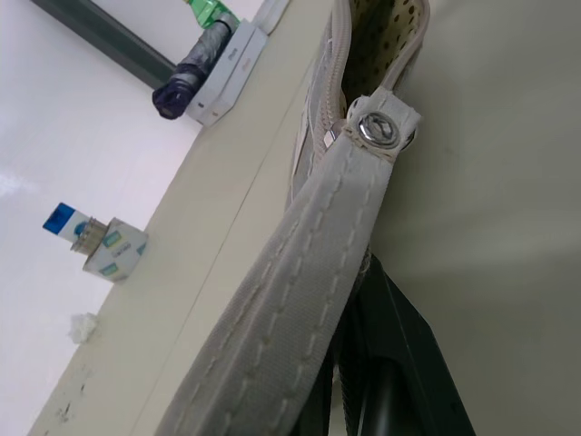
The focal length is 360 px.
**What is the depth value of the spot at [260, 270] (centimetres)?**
6.3 cm

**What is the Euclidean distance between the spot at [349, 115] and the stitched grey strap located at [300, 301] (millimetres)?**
42 mm

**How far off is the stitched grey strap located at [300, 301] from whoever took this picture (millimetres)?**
59 mm

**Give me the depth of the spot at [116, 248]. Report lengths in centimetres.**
52.5 cm

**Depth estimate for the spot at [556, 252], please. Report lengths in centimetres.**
8.9 cm

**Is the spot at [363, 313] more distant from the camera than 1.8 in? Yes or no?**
yes

